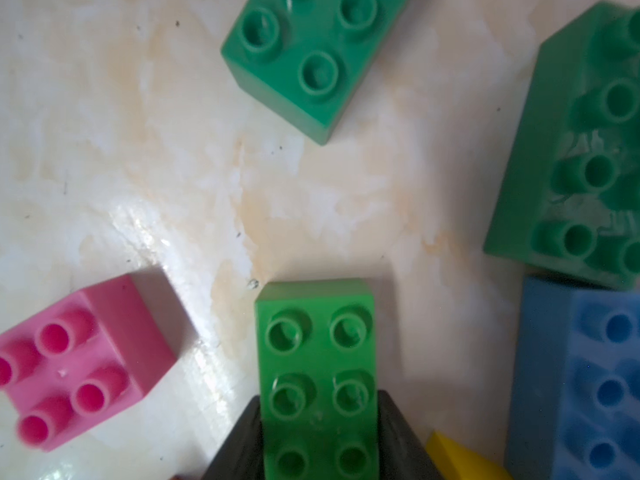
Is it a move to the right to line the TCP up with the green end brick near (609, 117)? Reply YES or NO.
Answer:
YES
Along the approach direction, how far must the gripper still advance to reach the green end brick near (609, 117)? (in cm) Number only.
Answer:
1.6
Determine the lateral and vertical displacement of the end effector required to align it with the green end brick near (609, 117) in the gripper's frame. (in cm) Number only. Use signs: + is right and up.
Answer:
7.1, 8.2
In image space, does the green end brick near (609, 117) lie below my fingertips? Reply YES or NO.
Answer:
NO
